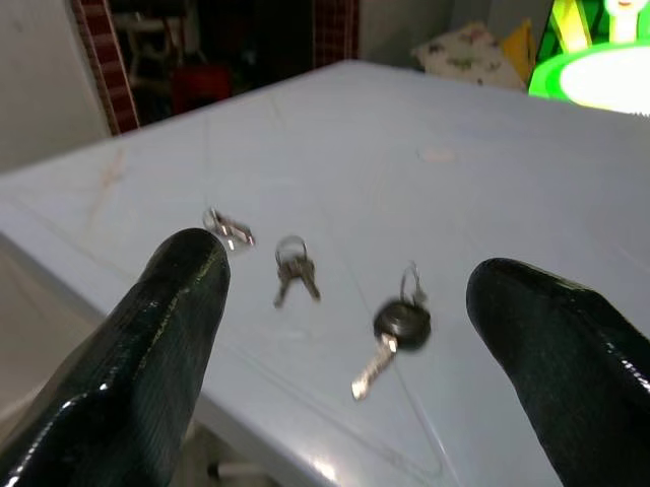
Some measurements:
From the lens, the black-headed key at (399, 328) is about 0.272 m away.
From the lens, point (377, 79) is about 0.889 m away.
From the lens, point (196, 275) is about 0.082 m away.
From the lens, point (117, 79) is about 0.864 m away.
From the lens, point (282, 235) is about 0.375 m away.
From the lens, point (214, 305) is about 0.094 m away.
